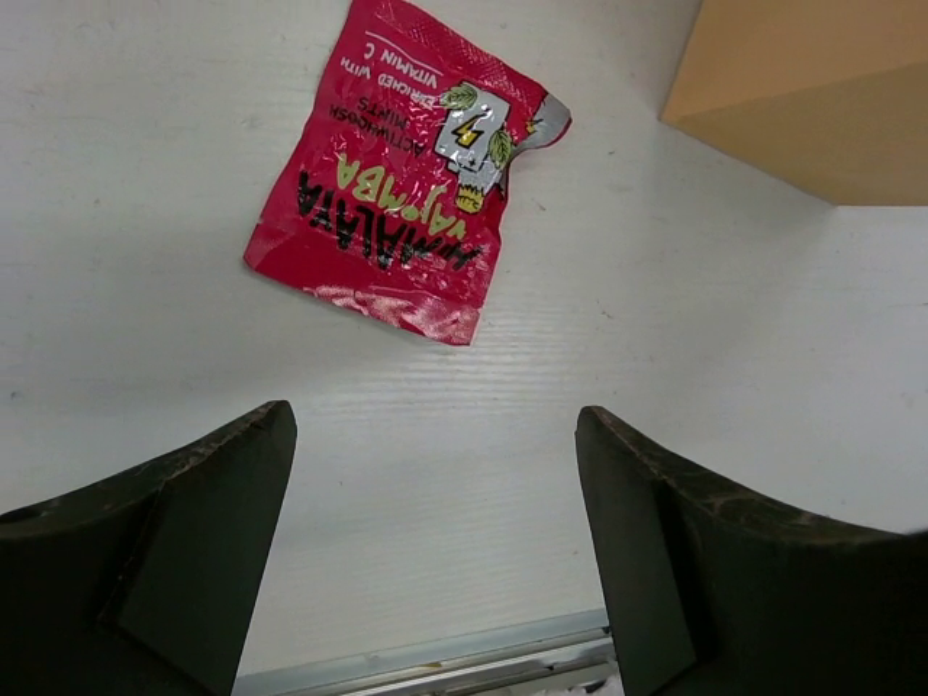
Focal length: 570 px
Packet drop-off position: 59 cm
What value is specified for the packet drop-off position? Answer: 59 cm
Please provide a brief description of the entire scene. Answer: A red-pink packet with printed lettering lies on a white surface, and part of a tan, box-like object is visible in the upper right corner. Two dark gripper fingers extend into view from the lower left and lower right. A metallic-looking edge appears along the bottom.
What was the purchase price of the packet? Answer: The photo cannot show that.
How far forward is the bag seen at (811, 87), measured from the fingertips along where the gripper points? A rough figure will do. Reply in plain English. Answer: Estimated 87 millimeters.
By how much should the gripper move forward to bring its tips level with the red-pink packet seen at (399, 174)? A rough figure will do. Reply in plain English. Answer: About 95 millimeters.
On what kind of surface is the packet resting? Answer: The packet is resting on a white, flat surface.
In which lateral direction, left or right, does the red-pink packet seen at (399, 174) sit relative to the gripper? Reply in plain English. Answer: Should be left.
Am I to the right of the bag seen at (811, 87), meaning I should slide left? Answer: No
